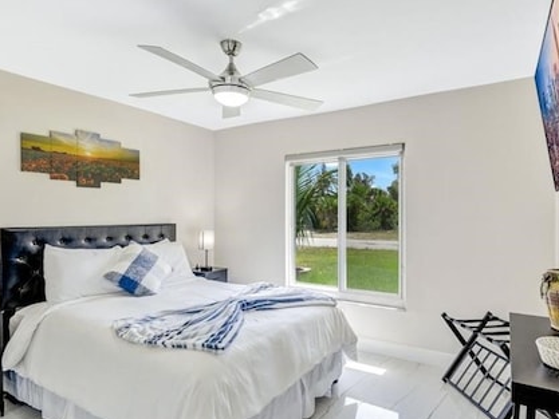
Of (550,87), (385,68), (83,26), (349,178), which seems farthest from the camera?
(349,178)

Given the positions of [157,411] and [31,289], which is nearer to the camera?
[157,411]

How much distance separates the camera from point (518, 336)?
1635mm

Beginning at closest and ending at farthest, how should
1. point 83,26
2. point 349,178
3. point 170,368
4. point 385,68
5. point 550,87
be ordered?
point 550,87 < point 170,368 < point 83,26 < point 385,68 < point 349,178

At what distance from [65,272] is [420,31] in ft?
10.1

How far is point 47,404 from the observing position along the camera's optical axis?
2429 mm

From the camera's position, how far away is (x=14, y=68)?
2986mm

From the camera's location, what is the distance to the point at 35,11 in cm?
217

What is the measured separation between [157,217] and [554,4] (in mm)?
3826

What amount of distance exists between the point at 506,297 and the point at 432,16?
2.28 m

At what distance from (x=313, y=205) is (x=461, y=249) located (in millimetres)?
1678

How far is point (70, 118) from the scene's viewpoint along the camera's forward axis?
3.43 metres

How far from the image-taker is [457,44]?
2414 millimetres

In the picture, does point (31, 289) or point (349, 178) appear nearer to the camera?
point (31, 289)

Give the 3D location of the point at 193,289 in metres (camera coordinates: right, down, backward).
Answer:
(-0.74, 0.71, -3.25)

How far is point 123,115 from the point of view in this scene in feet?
12.7

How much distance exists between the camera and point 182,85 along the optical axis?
3280mm

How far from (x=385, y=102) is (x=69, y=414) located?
3522 millimetres

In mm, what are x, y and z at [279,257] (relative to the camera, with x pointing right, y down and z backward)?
(16, 575, -4315)

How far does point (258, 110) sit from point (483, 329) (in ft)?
9.71

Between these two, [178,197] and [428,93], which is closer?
[428,93]

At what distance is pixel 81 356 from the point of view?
215 cm

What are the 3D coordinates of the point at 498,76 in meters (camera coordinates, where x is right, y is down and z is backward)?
(1.79, -1.08, -2.92)
